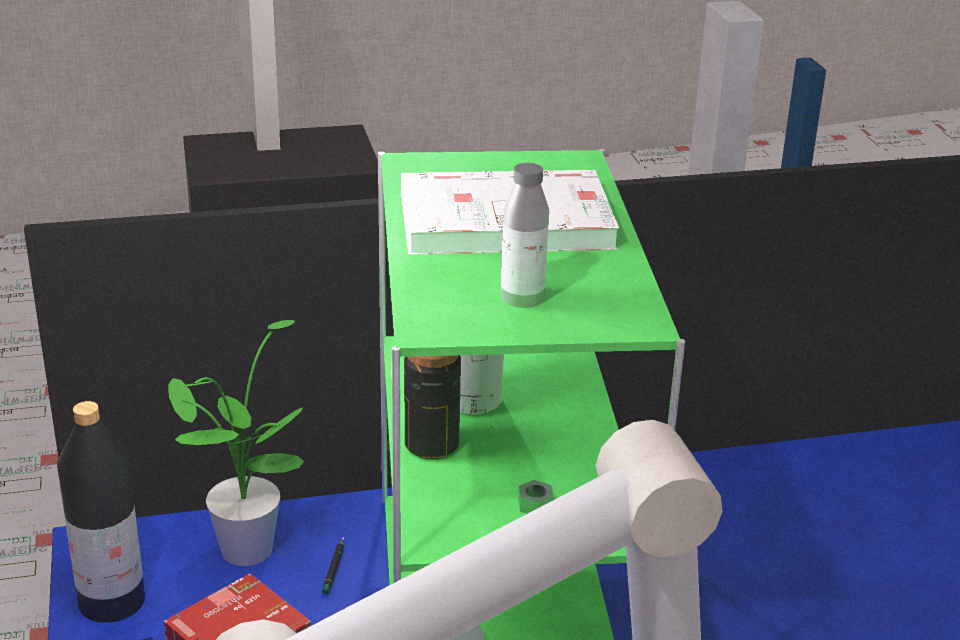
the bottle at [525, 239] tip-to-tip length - 0.15 metres.
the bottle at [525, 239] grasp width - 0.05 metres.
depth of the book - 1.62 metres.
